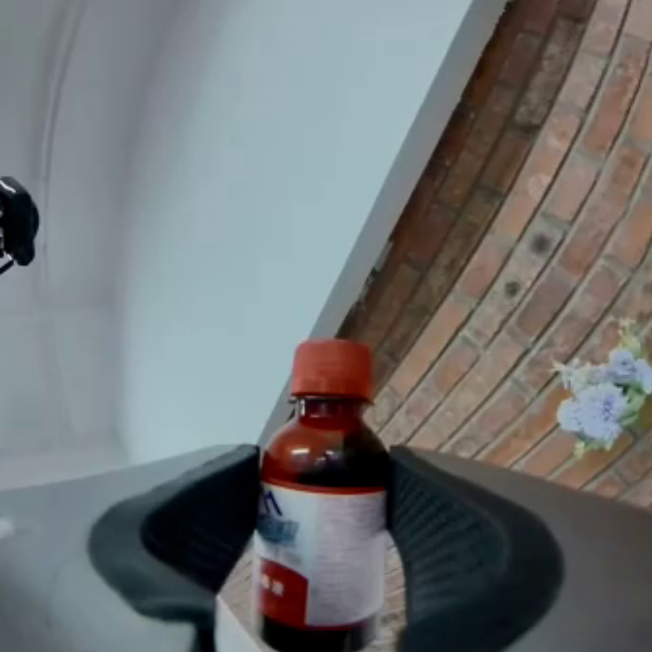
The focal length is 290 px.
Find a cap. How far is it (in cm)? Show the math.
Position in the image: (330, 371)
Edge pixels: (294, 365), (371, 372)
Span in the image = √((371 - 294)² + (372 - 365)²) = 77 px
Real span ≈ 2.6 cm
Distance = focal length · real span / span in the image = 290 · 2.6 / 77 = 9.8 cm
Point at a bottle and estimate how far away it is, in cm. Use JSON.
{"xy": [323, 519], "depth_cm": 7.7}
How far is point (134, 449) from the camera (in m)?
2.015
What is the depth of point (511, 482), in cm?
6.0
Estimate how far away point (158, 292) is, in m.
1.155
